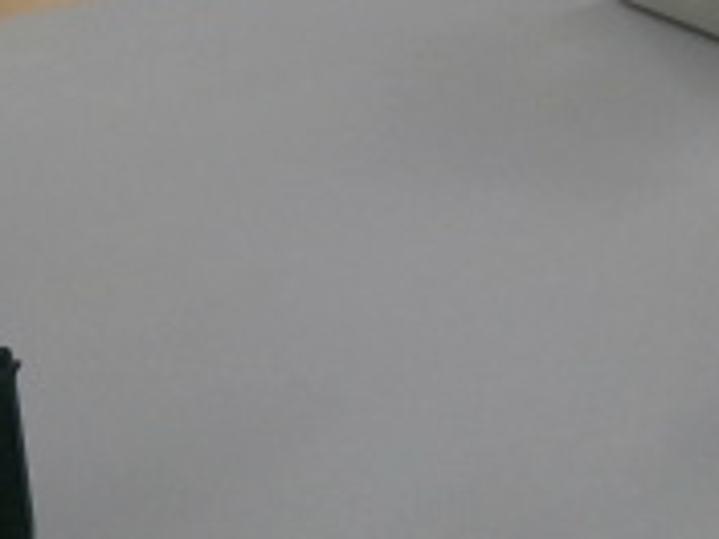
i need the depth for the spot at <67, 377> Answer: The spot at <67, 377> sits about 22.4 cm away.
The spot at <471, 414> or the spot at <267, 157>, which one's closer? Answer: That would be the spot at <471, 414>.
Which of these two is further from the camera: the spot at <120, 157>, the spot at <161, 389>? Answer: That's the spot at <120, 157>.
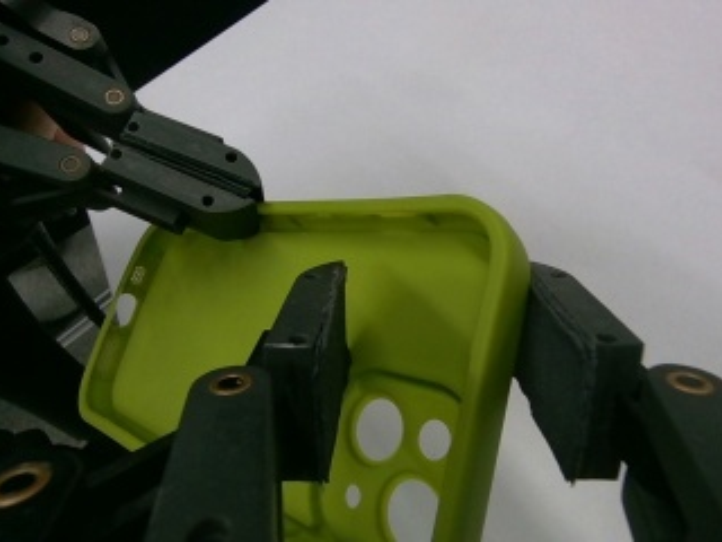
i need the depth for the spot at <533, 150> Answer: The spot at <533, 150> sits about 25.6 cm away.
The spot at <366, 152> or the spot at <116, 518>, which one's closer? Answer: That would be the spot at <116, 518>.
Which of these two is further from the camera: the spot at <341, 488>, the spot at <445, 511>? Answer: That's the spot at <341, 488>.
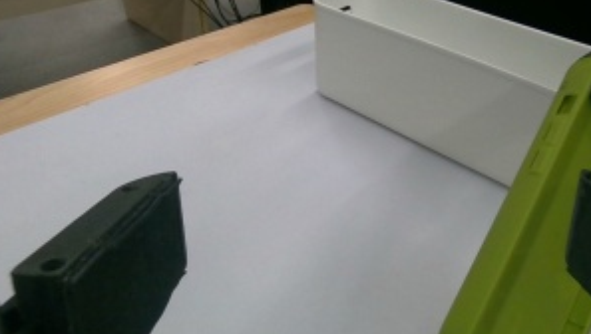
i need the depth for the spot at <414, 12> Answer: The spot at <414, 12> sits about 40.7 cm away.
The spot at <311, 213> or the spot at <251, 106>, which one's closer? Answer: That would be the spot at <311, 213>.
